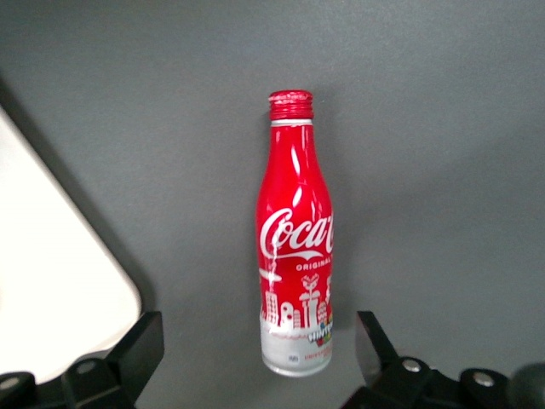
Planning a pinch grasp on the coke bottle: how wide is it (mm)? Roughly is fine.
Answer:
49 millimeters
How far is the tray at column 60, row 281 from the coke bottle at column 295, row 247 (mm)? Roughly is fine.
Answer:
196 millimeters
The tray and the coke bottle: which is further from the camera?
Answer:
the tray
